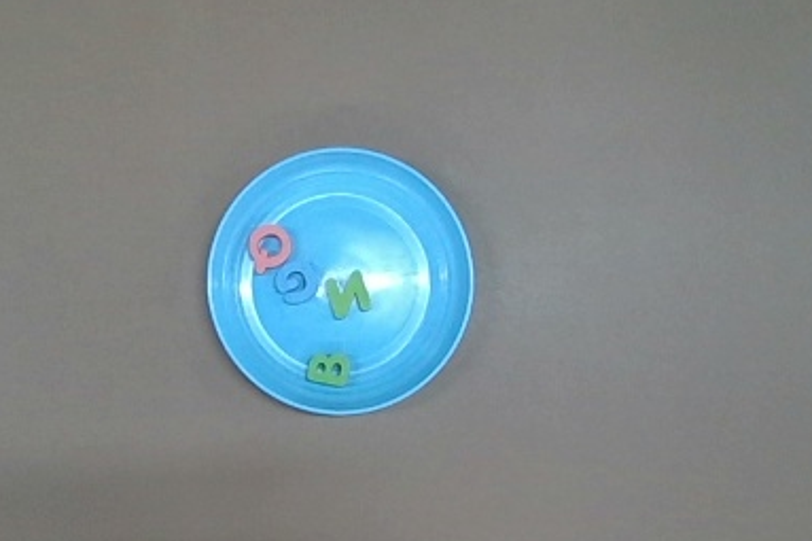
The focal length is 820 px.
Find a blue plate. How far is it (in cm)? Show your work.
Position in the image: (342, 253)
Edges: (340, 149), (340, 414)
Span in pixels = 414 - 149 = 265 px
True span ~ 19.8 cm
Distance from the camera = focal length * true span / span in pixels = 820 * 19.8 / 265 = 61.3 cm
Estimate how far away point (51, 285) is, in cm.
63.5
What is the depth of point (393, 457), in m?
0.638
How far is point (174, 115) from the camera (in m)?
0.630
